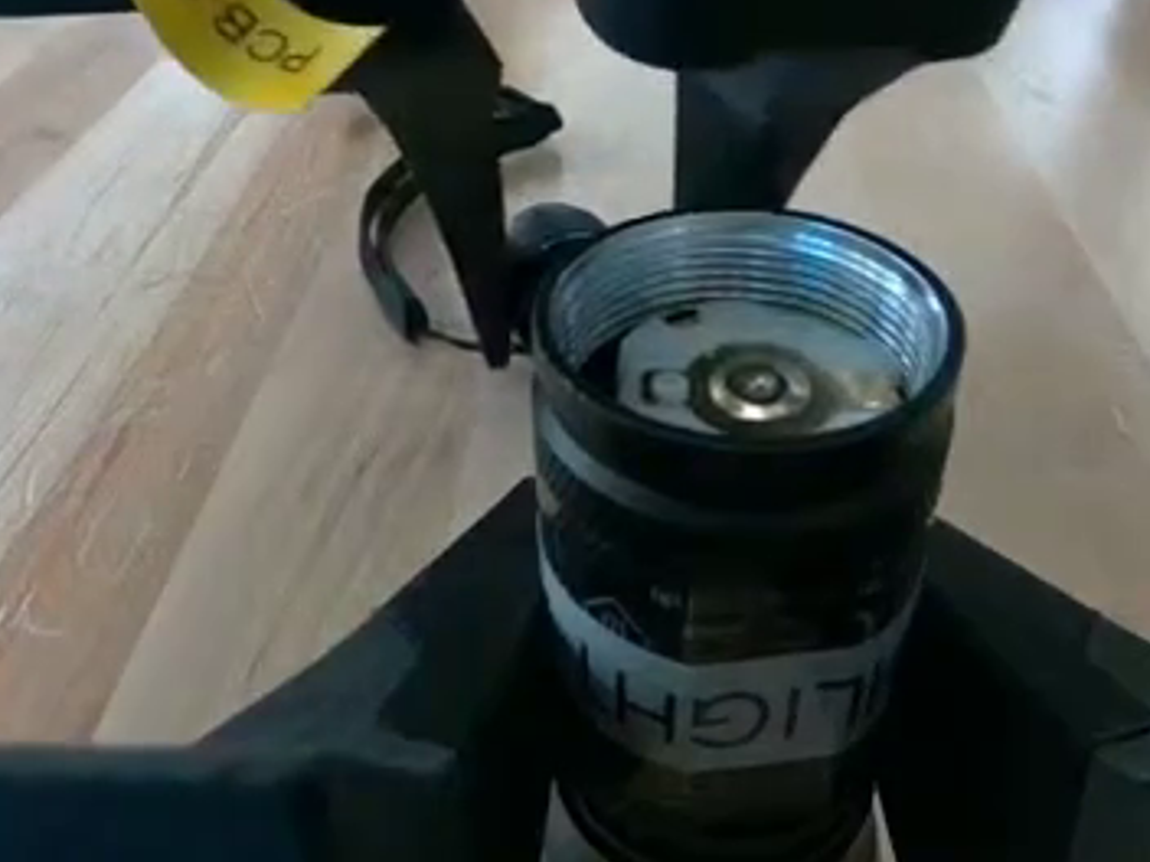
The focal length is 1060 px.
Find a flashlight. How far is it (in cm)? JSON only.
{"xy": [753, 337], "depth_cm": 7.7}
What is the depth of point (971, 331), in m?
0.22
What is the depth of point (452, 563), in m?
0.08
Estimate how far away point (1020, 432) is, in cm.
19.9
